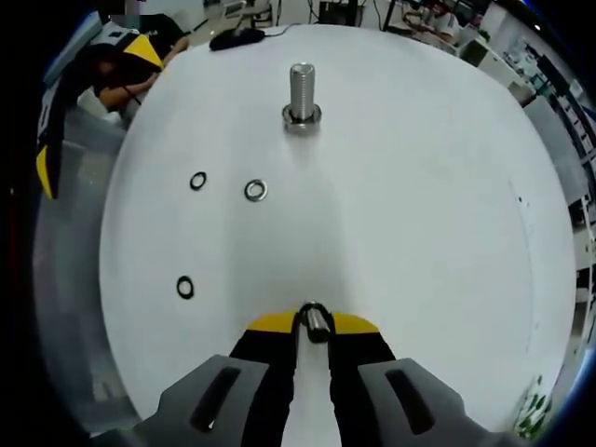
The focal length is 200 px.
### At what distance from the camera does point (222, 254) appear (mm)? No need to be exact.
Point (222, 254) sits about 140 millimetres away.

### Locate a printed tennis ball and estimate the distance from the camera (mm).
This photo doesn't show any printed tennis ball.

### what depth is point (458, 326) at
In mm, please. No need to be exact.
Maybe 124 millimetres.

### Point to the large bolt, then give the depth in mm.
(300, 93), 126 millimetres

